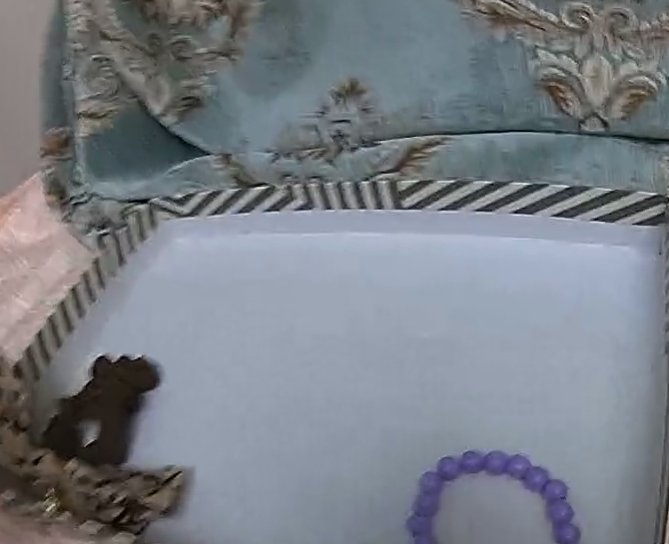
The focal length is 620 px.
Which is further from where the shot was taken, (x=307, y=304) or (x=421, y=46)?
(x=421, y=46)

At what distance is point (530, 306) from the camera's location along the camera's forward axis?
288 millimetres

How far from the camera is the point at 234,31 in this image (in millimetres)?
440

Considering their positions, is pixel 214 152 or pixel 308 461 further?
pixel 214 152

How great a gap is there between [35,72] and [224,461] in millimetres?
527

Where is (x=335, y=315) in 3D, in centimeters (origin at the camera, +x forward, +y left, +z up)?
(32.2, -0.1, -2.3)

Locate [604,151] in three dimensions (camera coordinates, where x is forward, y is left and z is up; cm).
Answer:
(35.3, -16.3, 8.2)

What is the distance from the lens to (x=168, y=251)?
1.387 feet

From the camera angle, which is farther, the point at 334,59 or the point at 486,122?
the point at 334,59

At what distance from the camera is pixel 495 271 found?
31.6 cm

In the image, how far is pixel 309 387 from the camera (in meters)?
0.29

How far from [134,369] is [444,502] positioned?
0.595 ft

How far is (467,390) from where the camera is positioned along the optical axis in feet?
0.85

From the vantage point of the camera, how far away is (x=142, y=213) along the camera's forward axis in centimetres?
41.1

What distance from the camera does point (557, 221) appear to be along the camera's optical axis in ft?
1.02

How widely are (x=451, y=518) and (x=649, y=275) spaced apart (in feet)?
0.54

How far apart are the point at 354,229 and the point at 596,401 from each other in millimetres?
183

